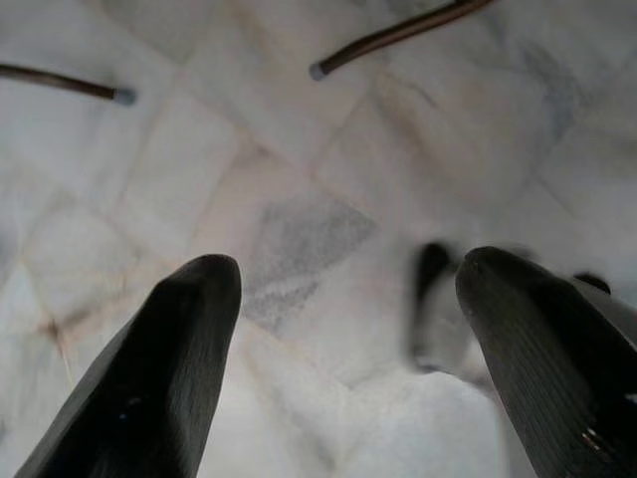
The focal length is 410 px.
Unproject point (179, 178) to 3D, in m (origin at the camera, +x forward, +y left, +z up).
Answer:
(0.683, 0.233, 0.095)

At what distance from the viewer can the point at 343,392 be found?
25.69 inches

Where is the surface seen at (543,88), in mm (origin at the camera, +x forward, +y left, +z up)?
(610, -345, 223)

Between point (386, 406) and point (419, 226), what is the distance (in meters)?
0.293

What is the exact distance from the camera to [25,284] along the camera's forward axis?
2.409ft

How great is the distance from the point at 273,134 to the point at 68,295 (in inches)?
18.35

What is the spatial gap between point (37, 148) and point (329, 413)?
0.704 metres

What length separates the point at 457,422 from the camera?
628mm

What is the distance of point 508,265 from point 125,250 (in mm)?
721

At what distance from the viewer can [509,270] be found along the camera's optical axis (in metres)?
0.083

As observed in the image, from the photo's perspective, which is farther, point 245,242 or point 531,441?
point 245,242

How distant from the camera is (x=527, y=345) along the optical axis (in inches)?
2.81

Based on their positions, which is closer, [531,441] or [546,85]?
[531,441]

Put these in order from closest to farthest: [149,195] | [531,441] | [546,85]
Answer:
[531,441]
[546,85]
[149,195]

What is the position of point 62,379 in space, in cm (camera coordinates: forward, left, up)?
(72.9, 46.2, -26.3)

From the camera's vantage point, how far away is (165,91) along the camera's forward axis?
0.685 m

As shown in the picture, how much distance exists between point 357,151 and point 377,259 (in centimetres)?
17.4

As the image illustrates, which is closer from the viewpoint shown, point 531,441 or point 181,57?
point 531,441

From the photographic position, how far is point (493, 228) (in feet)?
2.036

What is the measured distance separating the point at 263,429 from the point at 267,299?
0.723 feet

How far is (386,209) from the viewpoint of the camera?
0.639m

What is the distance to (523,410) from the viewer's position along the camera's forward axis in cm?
7.2

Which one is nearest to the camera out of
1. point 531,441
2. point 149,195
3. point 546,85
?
point 531,441
